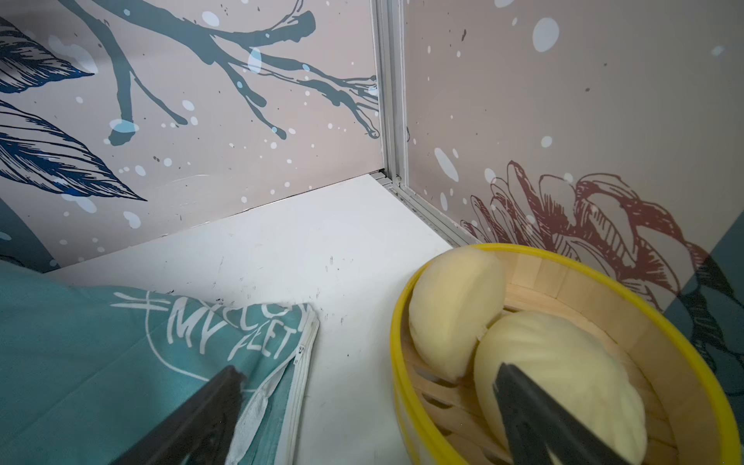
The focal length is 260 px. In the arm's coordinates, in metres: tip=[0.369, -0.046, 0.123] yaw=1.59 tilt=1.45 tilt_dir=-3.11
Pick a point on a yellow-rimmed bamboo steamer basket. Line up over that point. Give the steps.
Yellow-rimmed bamboo steamer basket: pixel (551, 285)
Going straight down, the gripper lands: below the image
Error right in the image ≈ 0.139 m
Error up in the image ≈ 0.102 m
Image right, in the arm's axes = (cos(yaw), sin(yaw)) = (cos(1.59), sin(1.59)) = (-0.019, 1.000)
Image up, in the arm's axes = (-sin(yaw), cos(yaw)) = (-1.000, -0.019)
Move = error right × image right + error up × image up = 0.139 × (-0.019, 1.000) + 0.102 × (-1.000, -0.019) = (-0.105, 0.137) m
Goal = tip + move = (0.369, -0.046) + (-0.105, 0.137) = (0.264, 0.091) m
Length of the move = √((-0.105)² + 0.137²) = 0.173 m
Already lined up (within 0.02 m)? 0.173 ≥ 0.02, so no
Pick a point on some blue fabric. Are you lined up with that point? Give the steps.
Blue fabric: pixel (107, 354)
Going straight down, the gripper lands: below the image
Error right in the image ≈ -0.160 m
Error up in the image ≈ 0.038 m
Image right, in the arm's axes = (cos(yaw), sin(yaw)) = (cos(1.59), sin(1.59)) = (-0.019, 1.000)
Image up, in the arm's axes = (-sin(yaw), cos(yaw)) = (-1.000, -0.019)
Move = error right × image right + error up × image up = -0.160 × (-0.019, 1.000) + 0.038 × (-1.000, -0.019) = (-0.035, -0.161) m
Goal = tip + move = (0.369, -0.046) + (-0.035, -0.161) = (0.334, -0.207) m
Length of the move = √((-0.035)² + (-0.161)²) = 0.165 m
Lined up (within 0.02 m)? 0.165 ≥ 0.02, so no
